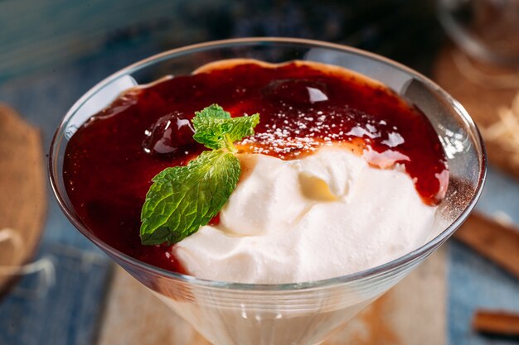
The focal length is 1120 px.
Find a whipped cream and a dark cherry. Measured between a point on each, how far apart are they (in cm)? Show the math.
Whipped cream: pixel (308, 221), depth ≈ 26.3 cm
Dark cherry: pixel (168, 134), depth ≈ 27.8 cm
Offset across the image ≈ 4.0 cm
Depth offset = 27.8 − 26.3 = 1.5 cm
Straight-line distance = √(offset across the image² + depth offset²) = √(4.0² + 1.5²) = 4.3 cm
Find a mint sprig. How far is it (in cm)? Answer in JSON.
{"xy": [196, 180], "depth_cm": 26.6}
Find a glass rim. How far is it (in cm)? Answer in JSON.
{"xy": [283, 285], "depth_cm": 24.4}
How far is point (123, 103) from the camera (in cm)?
30.4
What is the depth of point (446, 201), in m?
0.278
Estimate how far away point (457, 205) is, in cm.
27.5
